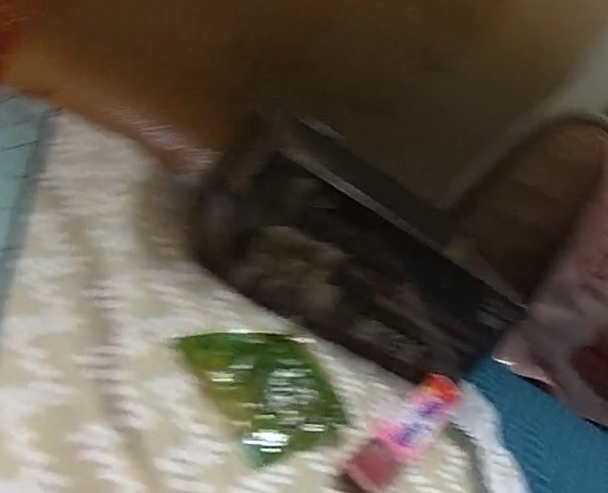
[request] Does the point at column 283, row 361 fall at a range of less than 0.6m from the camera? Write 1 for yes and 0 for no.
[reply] 1
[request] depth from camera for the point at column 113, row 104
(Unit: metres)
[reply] About 0.443m from the camera.
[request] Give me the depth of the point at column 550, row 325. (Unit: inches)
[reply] Maybe 21.5in.
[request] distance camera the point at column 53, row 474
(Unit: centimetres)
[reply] Around 18.9cm.
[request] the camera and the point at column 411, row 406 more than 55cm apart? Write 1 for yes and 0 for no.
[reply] 0
